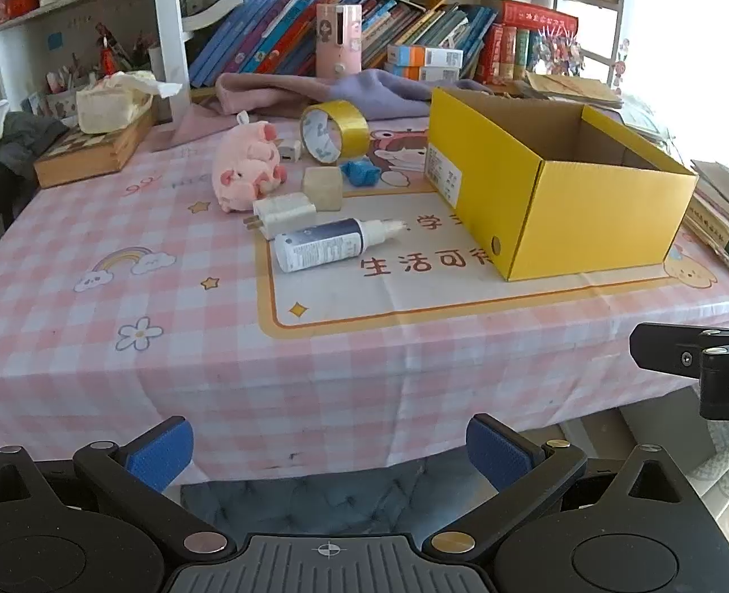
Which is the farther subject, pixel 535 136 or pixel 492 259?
pixel 535 136

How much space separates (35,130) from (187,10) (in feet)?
1.469

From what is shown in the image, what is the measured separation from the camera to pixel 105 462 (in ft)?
0.255

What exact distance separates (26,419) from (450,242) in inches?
17.46

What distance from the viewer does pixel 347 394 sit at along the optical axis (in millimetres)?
325

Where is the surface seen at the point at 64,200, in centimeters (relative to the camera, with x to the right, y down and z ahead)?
(-41.1, -14.0, 47.0)

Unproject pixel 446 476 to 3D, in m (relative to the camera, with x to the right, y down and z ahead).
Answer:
(0.197, 0.414, 0.910)

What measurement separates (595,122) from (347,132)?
1.108 feet

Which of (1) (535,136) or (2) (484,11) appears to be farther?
(2) (484,11)

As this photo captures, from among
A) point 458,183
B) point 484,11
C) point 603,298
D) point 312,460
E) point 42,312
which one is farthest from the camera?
point 484,11

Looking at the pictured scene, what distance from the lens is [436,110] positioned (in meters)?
0.448

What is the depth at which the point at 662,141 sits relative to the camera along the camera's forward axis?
653 mm

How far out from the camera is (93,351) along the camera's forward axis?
0.282m

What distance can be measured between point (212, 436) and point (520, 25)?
1003 millimetres

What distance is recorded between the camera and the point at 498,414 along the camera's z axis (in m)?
0.400

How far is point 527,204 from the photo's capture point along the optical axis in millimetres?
318

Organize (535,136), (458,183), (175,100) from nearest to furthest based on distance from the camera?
(458,183) → (535,136) → (175,100)

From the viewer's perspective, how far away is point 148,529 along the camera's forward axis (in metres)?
0.058

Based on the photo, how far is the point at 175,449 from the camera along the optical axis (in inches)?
4.60

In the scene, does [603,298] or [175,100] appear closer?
[603,298]

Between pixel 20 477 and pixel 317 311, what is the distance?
269mm

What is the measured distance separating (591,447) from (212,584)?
124.2cm

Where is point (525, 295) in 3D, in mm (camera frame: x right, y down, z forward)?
(143, -2, 357)
